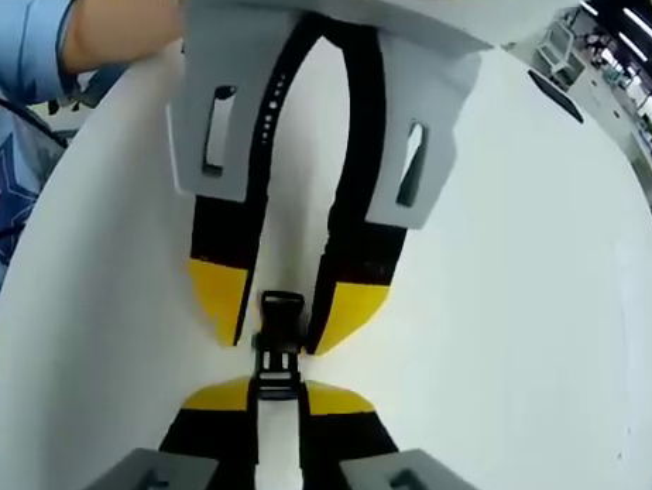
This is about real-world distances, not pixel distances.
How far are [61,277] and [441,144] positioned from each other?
18.1cm

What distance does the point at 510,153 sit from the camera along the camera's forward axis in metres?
0.240

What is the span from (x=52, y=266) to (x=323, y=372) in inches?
6.15

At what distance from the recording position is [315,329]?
0.359 ft

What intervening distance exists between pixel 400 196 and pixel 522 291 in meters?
0.152

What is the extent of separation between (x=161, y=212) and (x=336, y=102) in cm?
14.7

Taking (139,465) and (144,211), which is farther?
(144,211)

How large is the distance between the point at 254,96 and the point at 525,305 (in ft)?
0.665

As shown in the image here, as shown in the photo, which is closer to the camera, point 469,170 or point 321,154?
point 321,154

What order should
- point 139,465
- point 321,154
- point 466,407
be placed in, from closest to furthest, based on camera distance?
point 139,465
point 466,407
point 321,154

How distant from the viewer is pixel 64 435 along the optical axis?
0.256 feet

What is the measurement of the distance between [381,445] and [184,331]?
0.317ft

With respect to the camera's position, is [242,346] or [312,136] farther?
[312,136]

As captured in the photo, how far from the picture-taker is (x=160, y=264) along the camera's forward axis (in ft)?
0.422

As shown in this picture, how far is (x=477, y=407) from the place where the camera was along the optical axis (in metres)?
0.133

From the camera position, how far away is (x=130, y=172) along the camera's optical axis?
146 millimetres

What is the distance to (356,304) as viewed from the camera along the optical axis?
0.099m

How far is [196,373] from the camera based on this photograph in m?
0.113

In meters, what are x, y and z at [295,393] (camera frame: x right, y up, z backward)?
(-0.011, -0.061, -0.111)

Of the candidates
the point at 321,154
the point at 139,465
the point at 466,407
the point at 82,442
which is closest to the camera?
the point at 139,465

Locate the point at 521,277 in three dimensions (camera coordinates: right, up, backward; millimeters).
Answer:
(141, -21, -178)

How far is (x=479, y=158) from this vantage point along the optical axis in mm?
219

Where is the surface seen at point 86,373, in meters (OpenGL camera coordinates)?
(-0.111, -0.062, -0.097)
